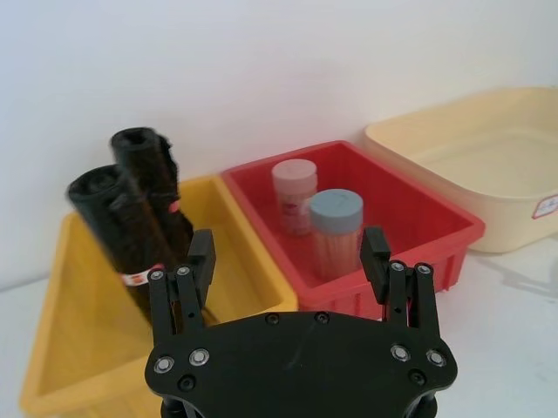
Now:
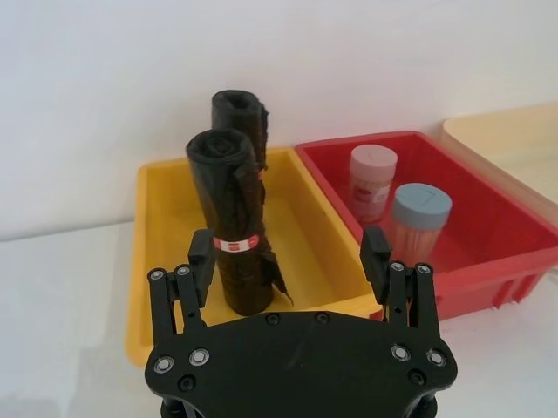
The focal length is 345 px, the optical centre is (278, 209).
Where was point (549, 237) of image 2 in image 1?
[460, 220]
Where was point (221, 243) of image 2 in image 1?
[125, 277]
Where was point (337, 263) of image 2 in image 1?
[261, 280]
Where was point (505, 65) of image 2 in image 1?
[412, 68]
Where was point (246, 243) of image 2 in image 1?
[149, 274]
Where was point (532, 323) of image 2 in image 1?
[464, 308]
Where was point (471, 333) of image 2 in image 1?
hidden
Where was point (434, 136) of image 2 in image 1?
[358, 142]
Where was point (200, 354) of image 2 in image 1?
on the gripper
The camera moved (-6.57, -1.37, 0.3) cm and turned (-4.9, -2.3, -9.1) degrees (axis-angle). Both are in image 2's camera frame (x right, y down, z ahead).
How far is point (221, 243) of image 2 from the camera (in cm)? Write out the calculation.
Same point in image 1: (125, 277)
Lens distortion: small
With the camera's turn undone = (125, 277) rotated by (4.9, 2.3, 9.1) degrees = (136, 223)
Parallax in x = 136 - 221 = -85 px
Pixels from centre = 136 - 278 = -142 px
Depth = (focal length * move right - pixels from centre * move ahead) / parallax = (345 * (-6.57) - (-142) * 0.3) / (-85) = (-2266.65 - (-42.6)) / (-85) = -2224.05 / (-85) = 26.2 cm
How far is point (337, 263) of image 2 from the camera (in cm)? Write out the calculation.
Same point in image 1: (261, 280)
Lens distortion: small
With the camera's turn undone = (261, 280) rotated by (4.9, 2.3, 9.1) degrees = (266, 247)
Parallax in x = 266 - 337 = -71 px
Pixels from centre = 266 - 278 = -12 px
Depth = (focal length * move right - pixels from centre * move ahead) / parallax = (345 * (-6.57) - (-12) * 0.3) / (-71) = (-2266.65 - (-3.6)) / (-71) = -2263.05 / (-71) = 31.9 cm
